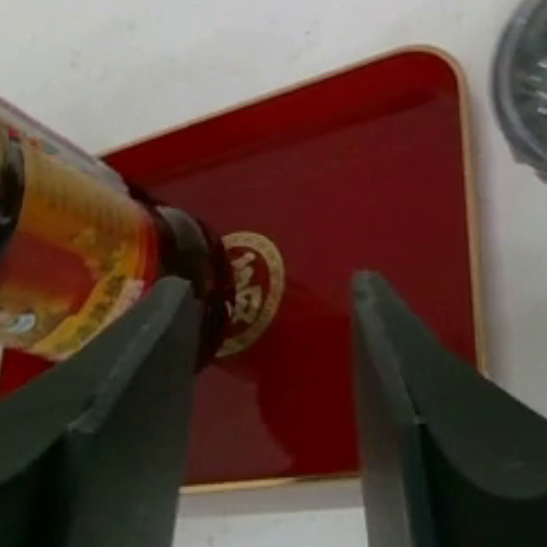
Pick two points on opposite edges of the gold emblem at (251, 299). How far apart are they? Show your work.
Physical size ~ 4.9 cm
Endpoints: (250, 345), (254, 233)
Size in pixels = sqrt((254 - 250)**2 + (345 - 233)**2) = 112 px
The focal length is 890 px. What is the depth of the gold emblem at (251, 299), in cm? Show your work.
Distance from the camera = focal length * physical size / size in pixels = 890 * 4.9 / 112 = 38.9 cm
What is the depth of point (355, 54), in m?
0.401
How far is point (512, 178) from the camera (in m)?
0.327
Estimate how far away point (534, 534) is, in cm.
4.6
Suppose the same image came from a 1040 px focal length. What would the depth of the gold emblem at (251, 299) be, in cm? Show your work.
Distance from the camera = focal length * physical size / size in pixels = 1040 * 4.9 / 112 = 45.5 cm
